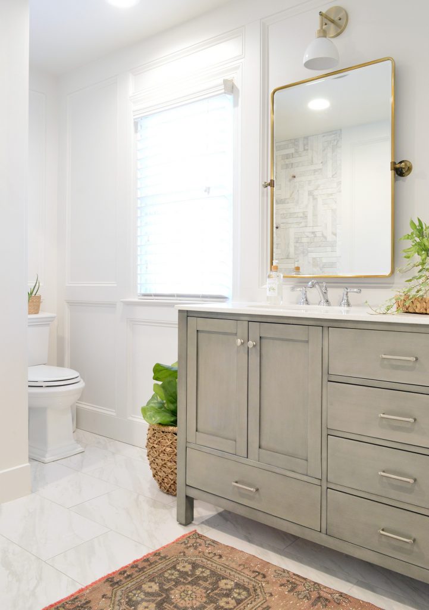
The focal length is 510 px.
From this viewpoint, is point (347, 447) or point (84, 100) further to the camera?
point (84, 100)

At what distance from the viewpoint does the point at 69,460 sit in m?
2.81

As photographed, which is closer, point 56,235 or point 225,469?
point 225,469

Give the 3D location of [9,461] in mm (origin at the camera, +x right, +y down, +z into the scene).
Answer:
(-933, 712, 2307)

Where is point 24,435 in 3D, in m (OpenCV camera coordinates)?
(-0.89, 0.61, 2.38)

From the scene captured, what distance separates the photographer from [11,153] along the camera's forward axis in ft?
7.60

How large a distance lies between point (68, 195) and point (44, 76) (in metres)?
0.84

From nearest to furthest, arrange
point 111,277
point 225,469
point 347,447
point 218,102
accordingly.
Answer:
point 347,447 → point 225,469 → point 218,102 → point 111,277

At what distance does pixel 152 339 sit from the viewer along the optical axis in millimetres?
3004

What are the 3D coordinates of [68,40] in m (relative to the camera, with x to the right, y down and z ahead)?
(-0.88, -1.59, 3.04)

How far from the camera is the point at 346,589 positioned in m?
1.65

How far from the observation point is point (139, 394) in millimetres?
3090

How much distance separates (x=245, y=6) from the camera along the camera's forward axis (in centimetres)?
251

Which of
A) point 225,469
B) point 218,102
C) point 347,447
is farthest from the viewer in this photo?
point 218,102

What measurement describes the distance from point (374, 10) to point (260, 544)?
2.18m

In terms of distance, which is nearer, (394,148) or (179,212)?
(394,148)

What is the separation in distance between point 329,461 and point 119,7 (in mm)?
2459

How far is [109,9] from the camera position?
2.68 m

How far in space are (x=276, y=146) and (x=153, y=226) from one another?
0.95 metres

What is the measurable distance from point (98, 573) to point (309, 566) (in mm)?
730

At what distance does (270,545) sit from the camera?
75.8 inches

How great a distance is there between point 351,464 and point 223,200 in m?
1.54

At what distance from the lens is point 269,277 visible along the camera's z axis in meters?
2.29
